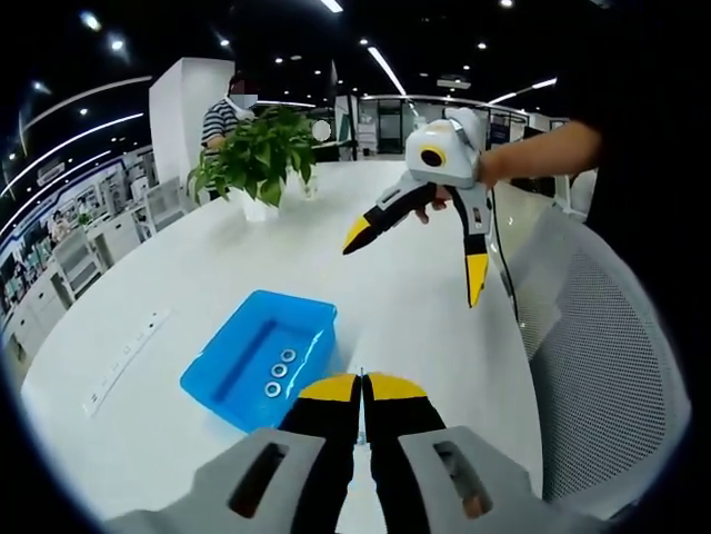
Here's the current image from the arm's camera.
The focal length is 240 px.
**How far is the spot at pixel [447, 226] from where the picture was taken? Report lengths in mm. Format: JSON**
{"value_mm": 567}

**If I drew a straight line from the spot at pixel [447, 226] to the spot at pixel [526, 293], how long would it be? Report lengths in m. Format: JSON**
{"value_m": 0.294}

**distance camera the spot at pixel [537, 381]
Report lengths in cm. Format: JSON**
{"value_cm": 21.9}

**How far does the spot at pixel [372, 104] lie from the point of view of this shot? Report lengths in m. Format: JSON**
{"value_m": 5.209}

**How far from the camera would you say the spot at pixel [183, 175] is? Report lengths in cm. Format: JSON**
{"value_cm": 221.5}

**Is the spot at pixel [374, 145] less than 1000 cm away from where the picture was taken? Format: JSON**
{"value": true}

